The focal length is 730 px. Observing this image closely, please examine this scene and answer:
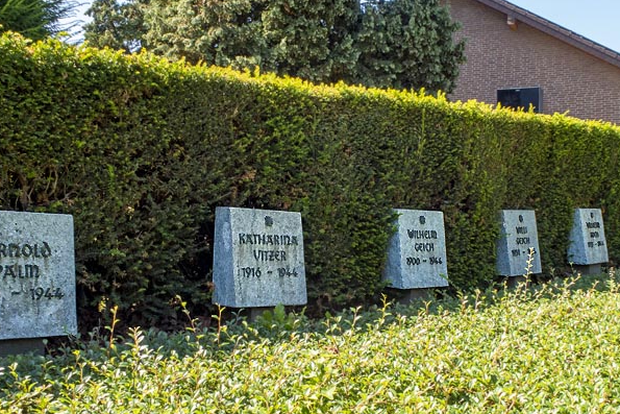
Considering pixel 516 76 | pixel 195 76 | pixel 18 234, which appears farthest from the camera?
pixel 516 76

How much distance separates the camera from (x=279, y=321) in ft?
20.8

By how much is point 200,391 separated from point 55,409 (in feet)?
2.38

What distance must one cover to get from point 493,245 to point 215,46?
990 centimetres

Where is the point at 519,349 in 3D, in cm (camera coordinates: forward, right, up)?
(498, 144, -98)

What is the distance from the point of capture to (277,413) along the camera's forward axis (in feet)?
11.7

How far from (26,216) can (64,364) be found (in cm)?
117

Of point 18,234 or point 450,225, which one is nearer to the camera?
point 18,234

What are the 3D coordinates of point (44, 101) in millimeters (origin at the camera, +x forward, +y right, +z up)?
(5716, -2025, 801)

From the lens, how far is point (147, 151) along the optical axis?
20.7ft

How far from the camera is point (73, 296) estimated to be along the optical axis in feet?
18.4

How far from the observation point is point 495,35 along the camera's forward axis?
25.5 m

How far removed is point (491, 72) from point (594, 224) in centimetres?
1470

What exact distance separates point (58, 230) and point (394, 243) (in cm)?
387

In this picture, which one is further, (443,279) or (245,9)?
(245,9)

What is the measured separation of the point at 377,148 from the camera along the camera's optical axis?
26.9 feet

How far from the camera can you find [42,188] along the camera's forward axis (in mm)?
5792

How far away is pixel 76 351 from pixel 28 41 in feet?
9.37

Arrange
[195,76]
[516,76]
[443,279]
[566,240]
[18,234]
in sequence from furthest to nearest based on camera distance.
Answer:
[516,76], [566,240], [443,279], [195,76], [18,234]

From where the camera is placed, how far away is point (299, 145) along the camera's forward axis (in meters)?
7.39

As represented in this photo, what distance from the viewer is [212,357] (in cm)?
497

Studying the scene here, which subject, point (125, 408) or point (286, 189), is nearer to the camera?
point (125, 408)

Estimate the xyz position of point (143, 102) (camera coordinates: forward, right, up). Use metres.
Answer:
(6.30, -1.41, 0.88)
